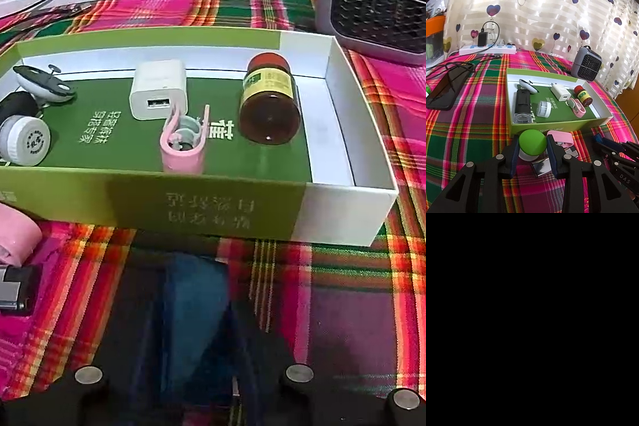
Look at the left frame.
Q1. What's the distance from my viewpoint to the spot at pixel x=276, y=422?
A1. 6.6 cm.

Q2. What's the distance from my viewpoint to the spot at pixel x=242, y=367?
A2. 8.8 cm.

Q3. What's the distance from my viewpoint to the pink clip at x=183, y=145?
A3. 16.8 cm.

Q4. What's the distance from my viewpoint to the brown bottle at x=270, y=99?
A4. 16.5 cm.

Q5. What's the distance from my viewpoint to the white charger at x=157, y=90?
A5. 18.8 cm.

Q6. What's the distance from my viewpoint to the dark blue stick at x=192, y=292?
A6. 11.8 cm.

